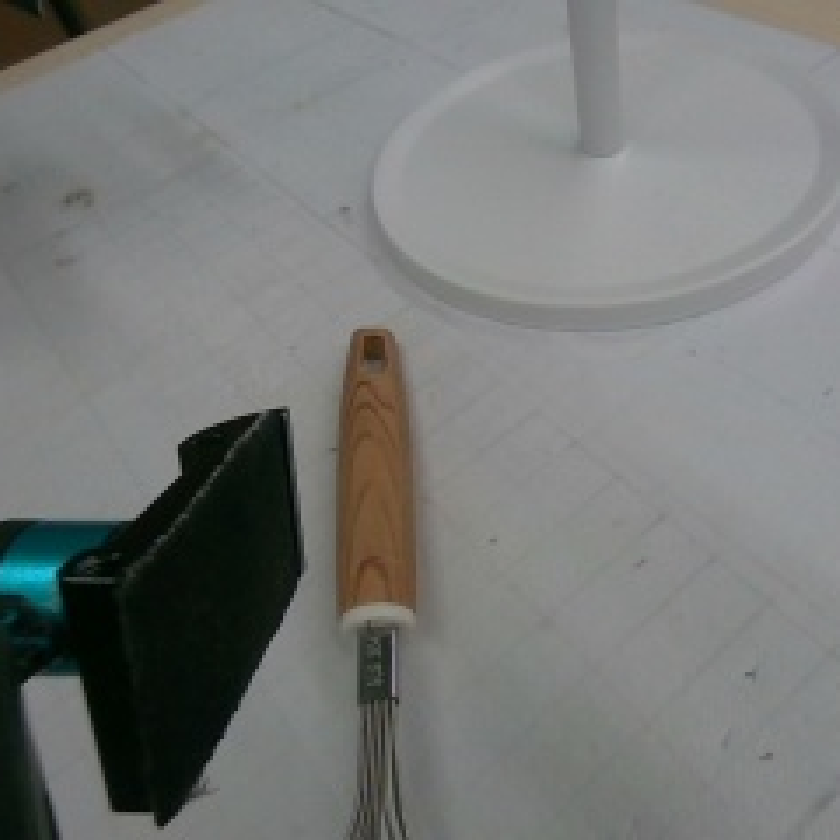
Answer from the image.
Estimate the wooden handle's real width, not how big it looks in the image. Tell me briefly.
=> Looks like 0.021 m.
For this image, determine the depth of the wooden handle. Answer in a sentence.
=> The wooden handle sits about 0.214 m away.
